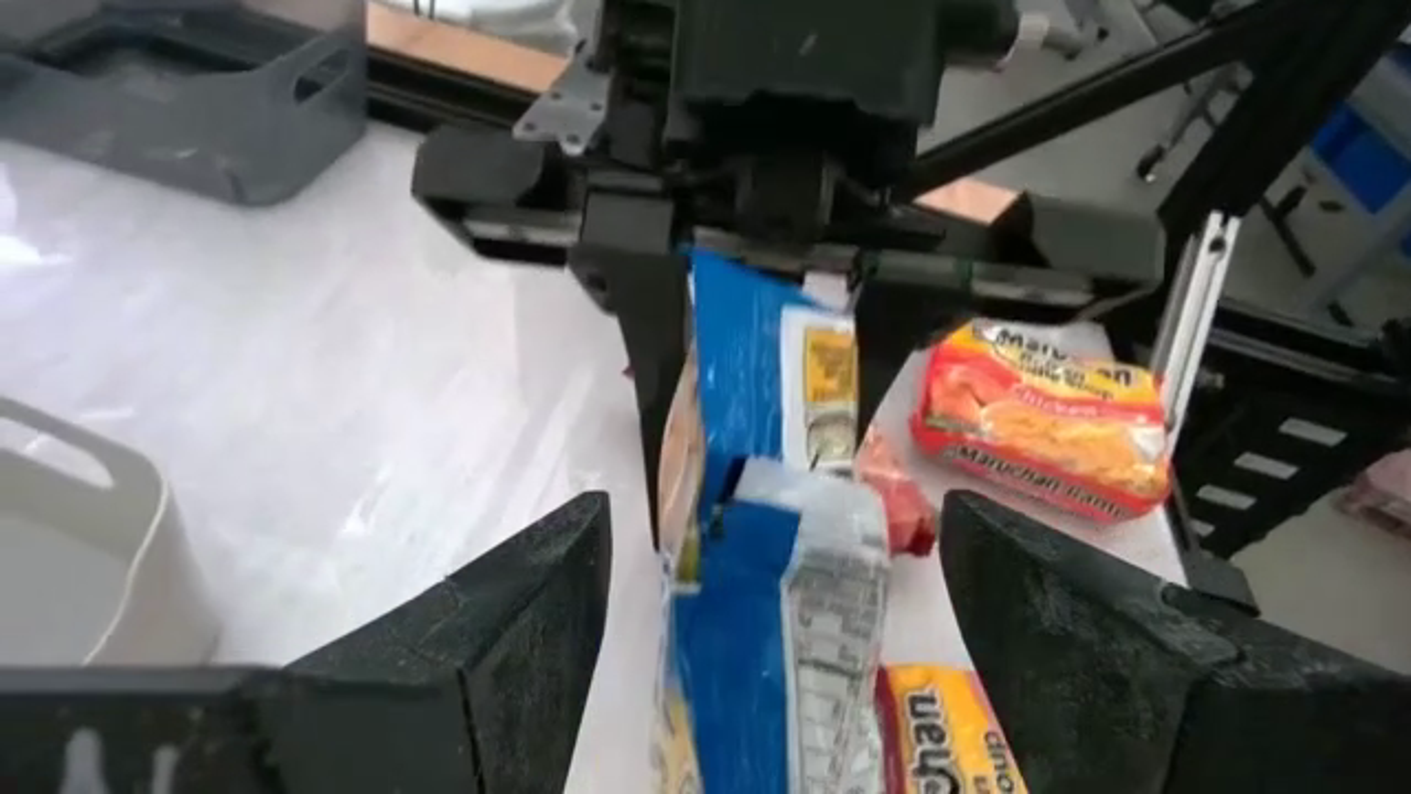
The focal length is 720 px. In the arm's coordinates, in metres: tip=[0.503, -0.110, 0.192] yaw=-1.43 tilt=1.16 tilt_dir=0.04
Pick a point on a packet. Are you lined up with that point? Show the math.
Packet: pixel (1041, 417)
Spot straight below the gripper: (769, 544)
Gap right in the image ≈ 0.201 m
Gap up in the image ≈ 0.202 m
Image right, in the arm's axes = (cos(yaw), sin(yaw)) = (cos(-1.43), sin(-1.43)) = (0.140, -0.990)
Image up, in the arm's axes = (-sin(yaw), cos(yaw)) = (0.990, 0.140)
Move = gap right · image right + gap up · image up = 0.201 · (0.140, -0.990) + 0.202 · (0.990, 0.140) = (0.228, -0.171) m
New position = tip + move = (0.503, -0.110) + (0.228, -0.171) = (0.731, -0.281) m
Distance to move = √(0.228² + (-0.171)²) = 0.285 m
Lined up (within 0.02 m)? 0.285 ≥ 0.02, so no
